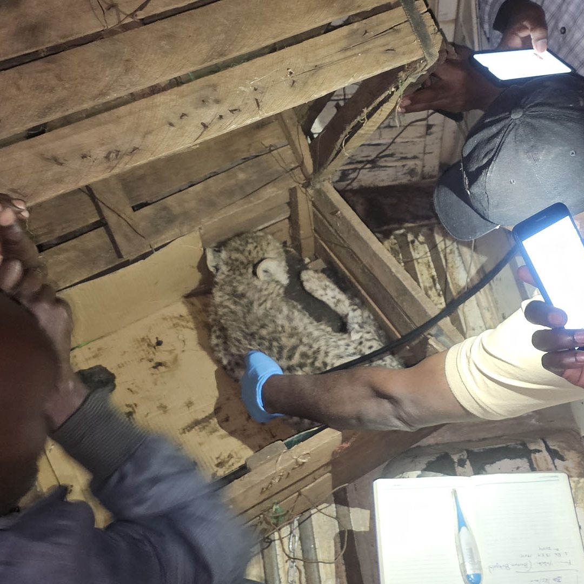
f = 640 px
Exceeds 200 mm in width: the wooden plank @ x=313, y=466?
Nope
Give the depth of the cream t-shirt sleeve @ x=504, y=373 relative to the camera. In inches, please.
I'd say 27.8 in.
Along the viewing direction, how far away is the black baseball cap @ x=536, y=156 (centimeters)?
Depth: 70.8 cm.
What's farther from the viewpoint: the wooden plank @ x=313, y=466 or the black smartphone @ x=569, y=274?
The wooden plank lies farther out.
